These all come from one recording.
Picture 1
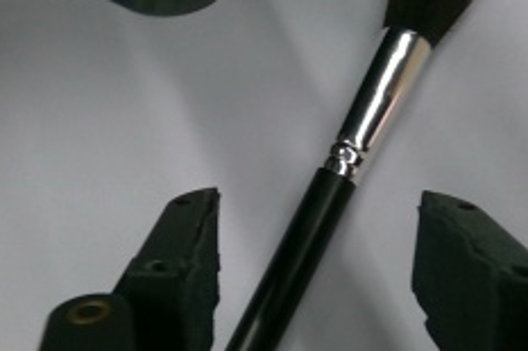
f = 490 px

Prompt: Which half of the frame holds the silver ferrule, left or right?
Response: Right

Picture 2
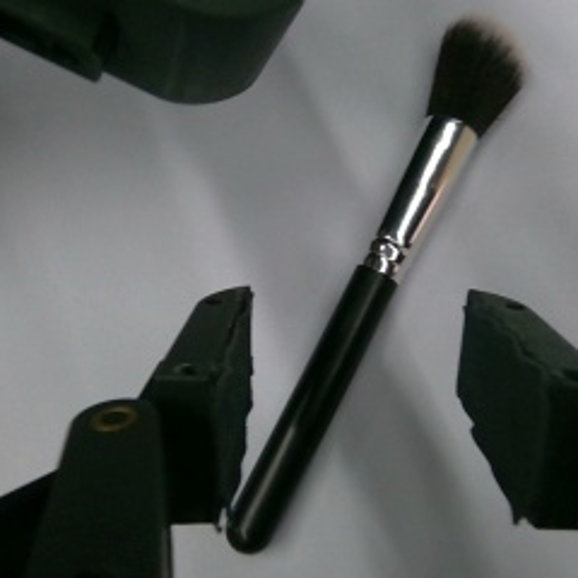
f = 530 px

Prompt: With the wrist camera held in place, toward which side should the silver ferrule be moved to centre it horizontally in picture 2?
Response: Left

